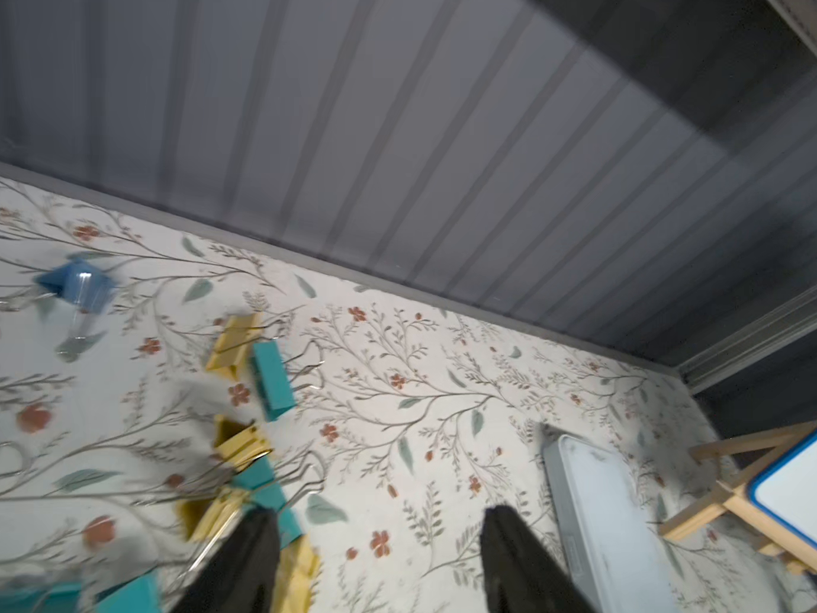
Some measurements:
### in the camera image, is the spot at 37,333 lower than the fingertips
no

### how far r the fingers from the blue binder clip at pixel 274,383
8.1 in

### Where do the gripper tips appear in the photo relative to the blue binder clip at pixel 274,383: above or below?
below

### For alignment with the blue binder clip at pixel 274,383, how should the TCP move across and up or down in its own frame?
2.8 in to the left, 3.6 in down

